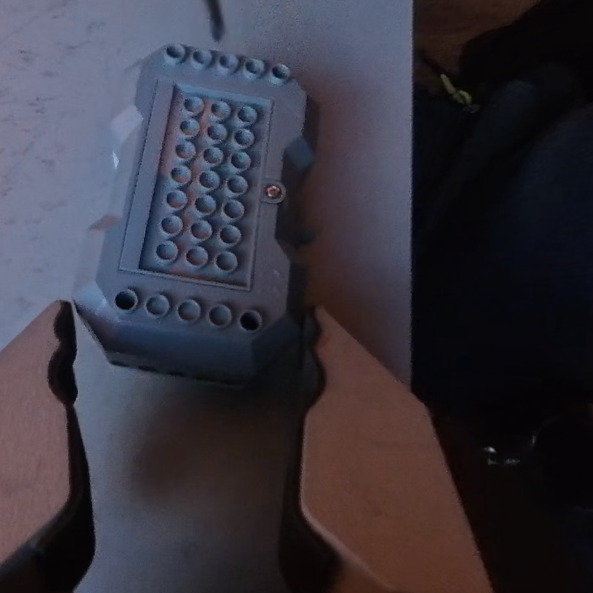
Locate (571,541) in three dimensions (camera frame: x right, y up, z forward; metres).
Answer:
(0.081, -0.078, 0.163)

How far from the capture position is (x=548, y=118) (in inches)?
11.48

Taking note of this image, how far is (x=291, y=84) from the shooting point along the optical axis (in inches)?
6.10

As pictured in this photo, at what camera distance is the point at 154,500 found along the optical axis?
135mm

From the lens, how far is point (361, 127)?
0.648 ft

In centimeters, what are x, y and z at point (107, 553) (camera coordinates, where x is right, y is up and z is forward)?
(-5.8, -7.8, 12.7)

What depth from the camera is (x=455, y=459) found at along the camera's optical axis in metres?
0.09

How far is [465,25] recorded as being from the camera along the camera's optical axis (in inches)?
46.25

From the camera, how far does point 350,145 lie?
194 mm

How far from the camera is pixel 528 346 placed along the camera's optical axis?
0.633ft

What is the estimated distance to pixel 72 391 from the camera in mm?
100
